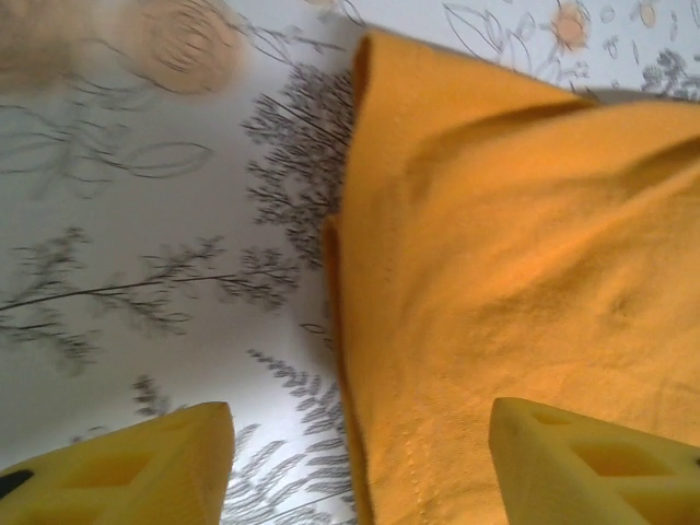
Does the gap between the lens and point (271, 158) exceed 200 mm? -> no
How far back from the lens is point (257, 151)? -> about 118 mm
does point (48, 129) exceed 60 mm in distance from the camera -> yes
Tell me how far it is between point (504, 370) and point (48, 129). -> about 146 mm
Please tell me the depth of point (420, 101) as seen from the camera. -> about 126 mm
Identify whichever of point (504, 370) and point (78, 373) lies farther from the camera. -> point (504, 370)
